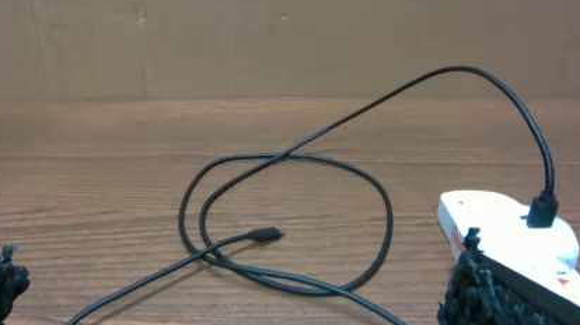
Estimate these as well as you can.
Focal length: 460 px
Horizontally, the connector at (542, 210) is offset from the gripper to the right.
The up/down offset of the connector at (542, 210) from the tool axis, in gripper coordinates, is 4 in down.
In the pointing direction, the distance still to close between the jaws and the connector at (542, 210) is 6 in.
